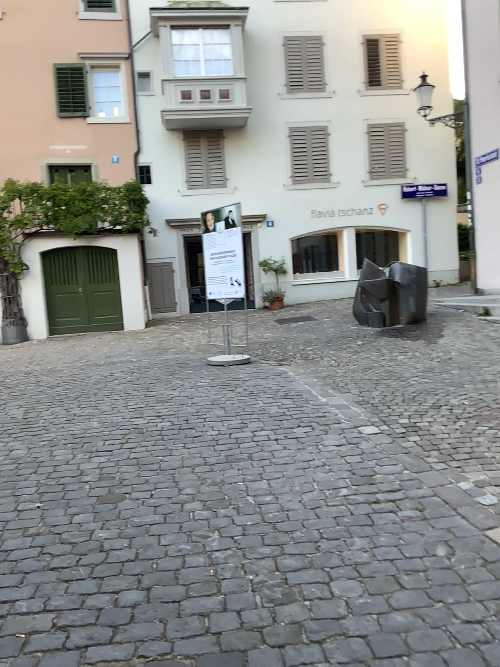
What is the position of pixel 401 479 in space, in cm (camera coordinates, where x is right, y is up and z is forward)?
(94, -95, 341)

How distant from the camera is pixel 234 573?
96.7 inches

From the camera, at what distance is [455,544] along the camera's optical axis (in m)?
2.62

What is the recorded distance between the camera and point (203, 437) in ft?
14.7

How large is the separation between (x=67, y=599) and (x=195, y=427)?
2469mm

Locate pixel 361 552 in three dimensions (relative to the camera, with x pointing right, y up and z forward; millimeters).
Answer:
(530, -1059, 2588)

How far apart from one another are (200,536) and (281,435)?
5.66 ft

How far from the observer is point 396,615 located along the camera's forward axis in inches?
83.5

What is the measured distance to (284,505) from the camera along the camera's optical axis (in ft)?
10.3

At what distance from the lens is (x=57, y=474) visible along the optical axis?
12.5 feet

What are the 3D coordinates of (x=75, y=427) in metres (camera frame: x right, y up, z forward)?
(-1.53, -0.89, 4.89)

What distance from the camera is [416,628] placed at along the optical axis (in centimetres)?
204

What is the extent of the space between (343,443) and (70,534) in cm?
209

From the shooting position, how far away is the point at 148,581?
2.44m

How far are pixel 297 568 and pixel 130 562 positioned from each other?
78 centimetres

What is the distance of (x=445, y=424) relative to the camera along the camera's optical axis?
171 inches
